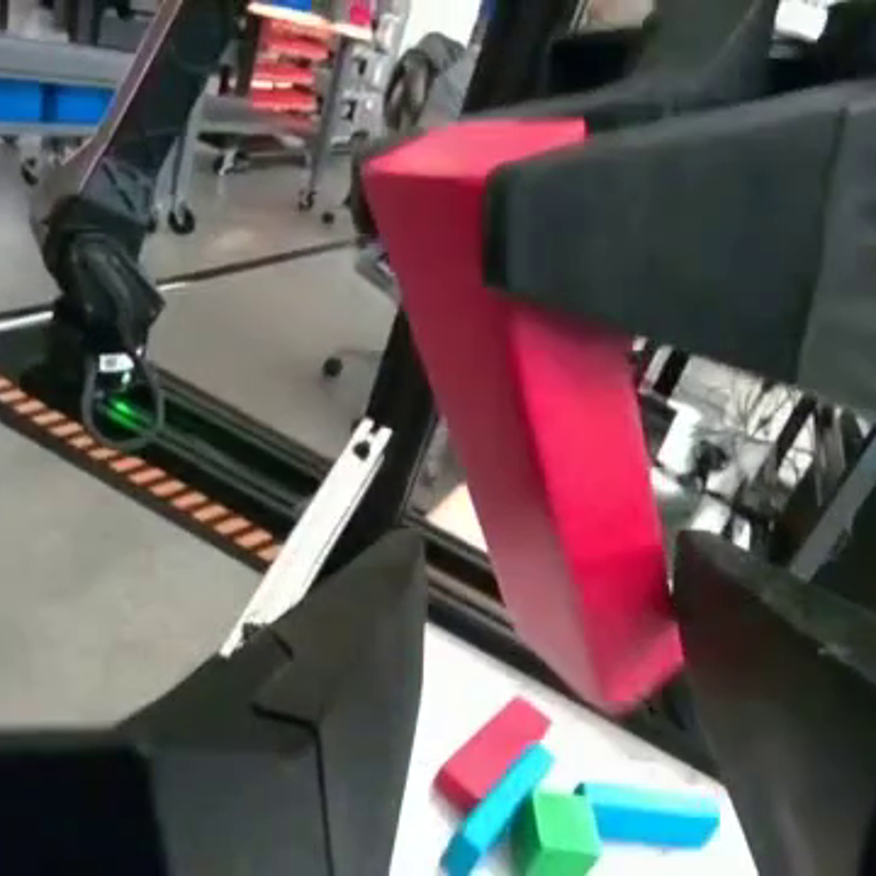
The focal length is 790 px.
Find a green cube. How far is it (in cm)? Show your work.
Pixel: (556, 823)
Endpoints: (514, 833), (597, 833)
Apparent span = 597 - 514 = 83 px
Real span ≈ 3.8 cm
Depth = focal length × real span / apparent span = 790 × 3.8 / 83 = 36.2 cm
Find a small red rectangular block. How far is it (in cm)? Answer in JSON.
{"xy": [512, 731], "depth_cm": 41.1}
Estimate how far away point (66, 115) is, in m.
2.878
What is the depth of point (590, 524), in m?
0.101
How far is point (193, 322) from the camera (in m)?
2.844
